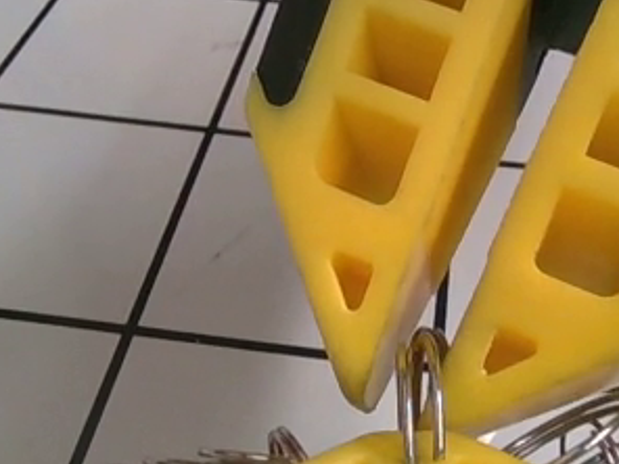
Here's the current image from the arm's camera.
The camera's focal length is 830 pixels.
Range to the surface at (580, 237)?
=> 9.3 centimeters
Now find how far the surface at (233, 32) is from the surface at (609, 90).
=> 32.4 centimeters
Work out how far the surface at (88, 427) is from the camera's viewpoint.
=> 25.7 centimeters
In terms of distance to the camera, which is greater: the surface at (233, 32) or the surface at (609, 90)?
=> the surface at (233, 32)
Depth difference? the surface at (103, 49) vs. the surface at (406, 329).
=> 27.6 centimeters
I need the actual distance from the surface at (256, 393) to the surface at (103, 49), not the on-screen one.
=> 19.6 centimeters
